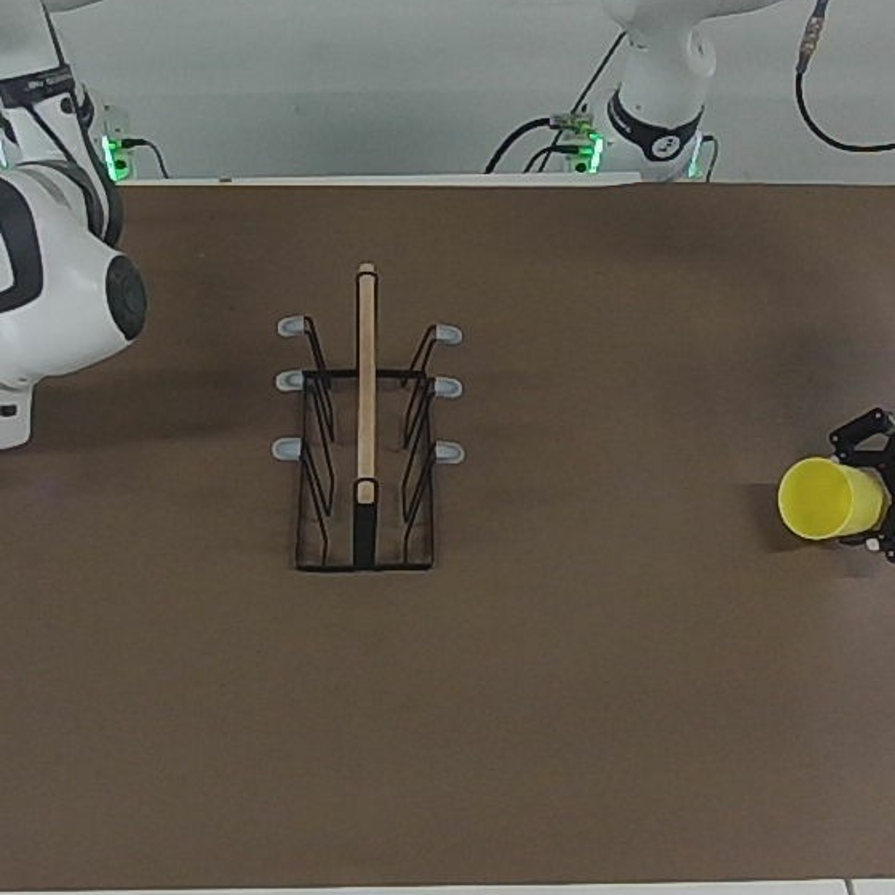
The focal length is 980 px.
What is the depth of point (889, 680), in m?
0.886
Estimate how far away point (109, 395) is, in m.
1.054
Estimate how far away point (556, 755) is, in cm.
84.6
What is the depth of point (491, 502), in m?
0.987
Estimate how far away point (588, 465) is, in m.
1.016
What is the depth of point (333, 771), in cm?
83.7
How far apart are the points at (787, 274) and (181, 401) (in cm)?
72.6
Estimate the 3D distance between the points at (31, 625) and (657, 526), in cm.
60.8
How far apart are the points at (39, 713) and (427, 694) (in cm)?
34.2
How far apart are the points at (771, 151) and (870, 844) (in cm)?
158.2
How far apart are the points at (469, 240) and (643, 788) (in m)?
0.641
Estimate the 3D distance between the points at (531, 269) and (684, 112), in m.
0.324
